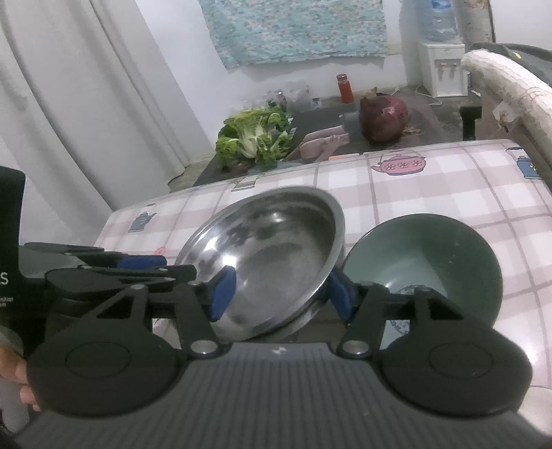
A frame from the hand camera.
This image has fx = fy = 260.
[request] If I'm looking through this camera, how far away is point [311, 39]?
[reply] Point [311, 39] sits about 146.8 centimetres away.
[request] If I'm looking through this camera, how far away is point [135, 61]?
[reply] Point [135, 61] sits about 121.4 centimetres away.
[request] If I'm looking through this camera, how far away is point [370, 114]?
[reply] Point [370, 114] sits about 40.4 centimetres away.
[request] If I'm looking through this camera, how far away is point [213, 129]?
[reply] Point [213, 129] sits about 166.5 centimetres away.
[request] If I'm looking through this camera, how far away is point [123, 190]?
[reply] Point [123, 190] sits about 127.0 centimetres away.
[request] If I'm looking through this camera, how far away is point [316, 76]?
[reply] Point [316, 76] sits about 166.9 centimetres away.
